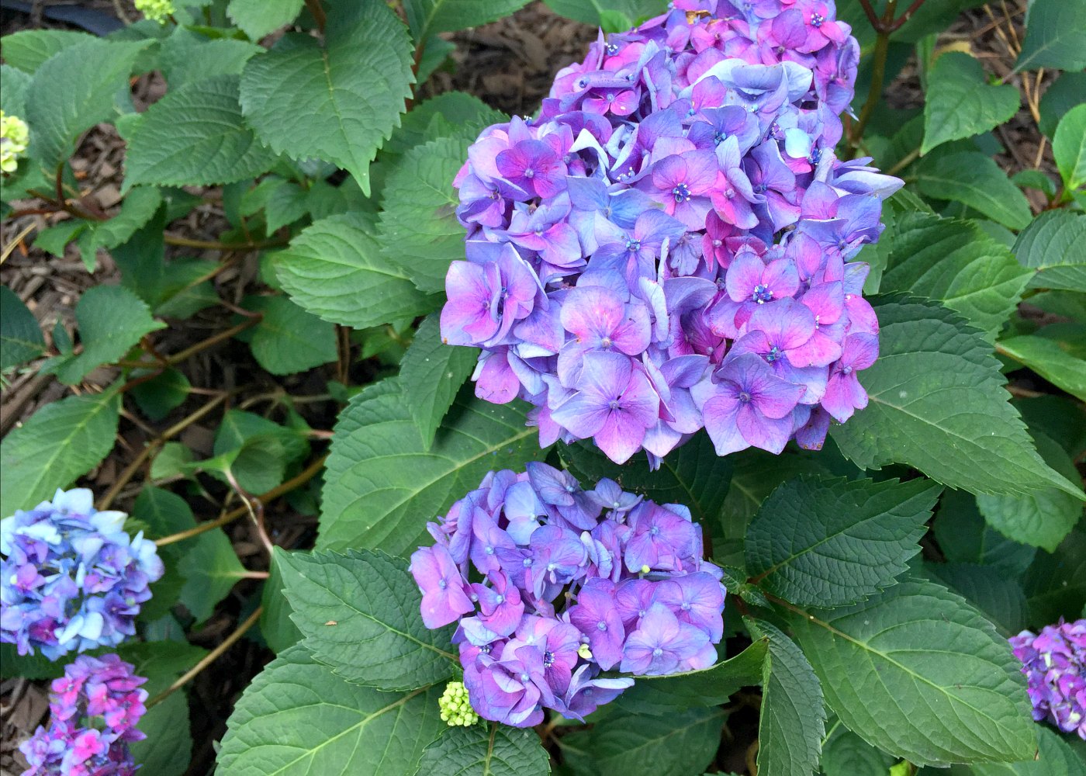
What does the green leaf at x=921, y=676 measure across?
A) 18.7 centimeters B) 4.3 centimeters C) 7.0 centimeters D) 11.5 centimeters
C
